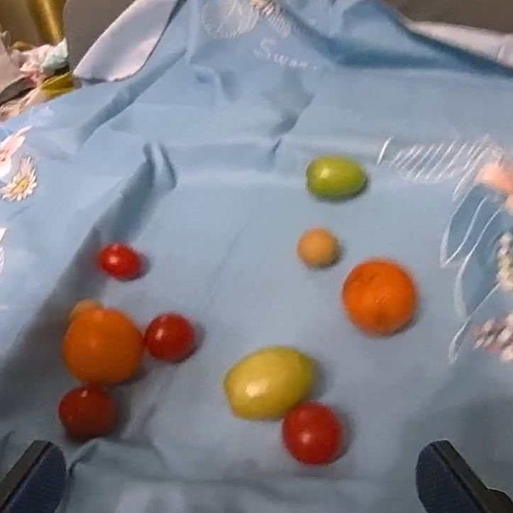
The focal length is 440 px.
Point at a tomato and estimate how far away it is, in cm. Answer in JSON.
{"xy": [312, 431], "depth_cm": 18.6}
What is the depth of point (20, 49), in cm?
67.7
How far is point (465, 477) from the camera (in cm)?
8.6
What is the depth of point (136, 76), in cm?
50.5
